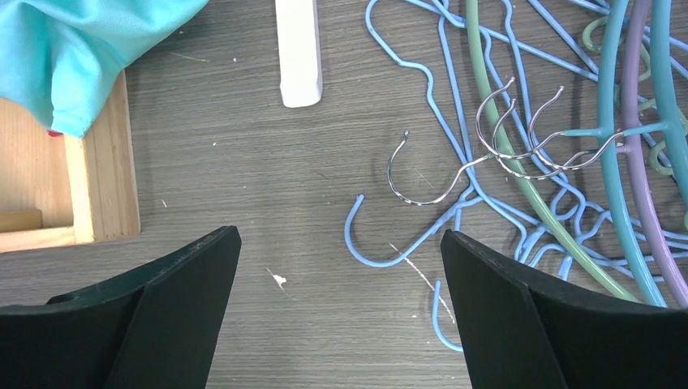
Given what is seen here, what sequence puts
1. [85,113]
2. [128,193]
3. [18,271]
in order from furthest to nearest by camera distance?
[18,271], [128,193], [85,113]

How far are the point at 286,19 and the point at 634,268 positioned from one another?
29.3 cm

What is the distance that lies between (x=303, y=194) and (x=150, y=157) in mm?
141

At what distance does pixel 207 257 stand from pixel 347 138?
0.605 feet

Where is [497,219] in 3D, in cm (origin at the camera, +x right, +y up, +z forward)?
(11.8, -1.7, 26.7)

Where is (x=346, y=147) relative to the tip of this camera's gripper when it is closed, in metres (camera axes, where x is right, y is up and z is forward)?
(0.005, 0.057, 0.132)

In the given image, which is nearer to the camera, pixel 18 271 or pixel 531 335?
pixel 531 335

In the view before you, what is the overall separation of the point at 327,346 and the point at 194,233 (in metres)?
0.147

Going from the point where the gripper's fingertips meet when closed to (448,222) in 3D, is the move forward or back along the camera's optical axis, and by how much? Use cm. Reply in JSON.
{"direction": "forward", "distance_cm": 12.2}

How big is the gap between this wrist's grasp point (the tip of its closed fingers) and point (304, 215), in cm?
14.1

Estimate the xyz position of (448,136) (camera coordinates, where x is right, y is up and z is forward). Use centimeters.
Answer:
(8.0, 4.6, 26.8)

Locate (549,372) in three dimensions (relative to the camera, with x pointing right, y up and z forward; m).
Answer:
(0.043, -0.036, 0.072)

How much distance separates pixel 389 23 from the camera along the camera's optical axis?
27.5 cm

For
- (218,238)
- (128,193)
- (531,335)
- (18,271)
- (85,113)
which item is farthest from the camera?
(18,271)

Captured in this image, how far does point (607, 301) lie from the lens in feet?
0.244

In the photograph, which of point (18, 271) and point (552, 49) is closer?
point (552, 49)

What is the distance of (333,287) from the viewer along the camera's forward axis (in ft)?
0.936

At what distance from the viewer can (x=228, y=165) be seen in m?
0.296

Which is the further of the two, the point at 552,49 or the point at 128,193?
the point at 128,193

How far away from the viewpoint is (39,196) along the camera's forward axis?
315mm

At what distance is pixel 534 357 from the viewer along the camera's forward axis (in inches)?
3.05

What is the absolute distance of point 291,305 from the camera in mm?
290

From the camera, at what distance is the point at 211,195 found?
0.978ft

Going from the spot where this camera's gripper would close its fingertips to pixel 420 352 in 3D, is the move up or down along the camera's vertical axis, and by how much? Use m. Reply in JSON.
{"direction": "down", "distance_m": 0.105}

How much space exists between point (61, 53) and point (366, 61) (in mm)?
221

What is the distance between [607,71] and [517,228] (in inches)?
4.69

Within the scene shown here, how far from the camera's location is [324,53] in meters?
0.283
